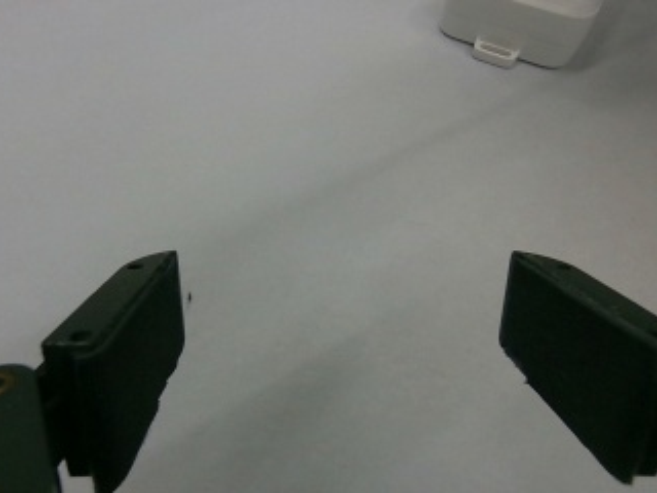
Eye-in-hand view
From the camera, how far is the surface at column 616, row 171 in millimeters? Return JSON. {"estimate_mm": 199}
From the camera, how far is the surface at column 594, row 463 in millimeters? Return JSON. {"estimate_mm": 137}
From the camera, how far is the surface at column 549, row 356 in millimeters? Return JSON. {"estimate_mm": 86}
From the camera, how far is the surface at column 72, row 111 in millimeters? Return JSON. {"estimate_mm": 208}
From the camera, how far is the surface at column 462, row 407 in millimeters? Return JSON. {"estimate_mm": 144}
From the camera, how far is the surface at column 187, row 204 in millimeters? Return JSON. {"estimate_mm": 182}
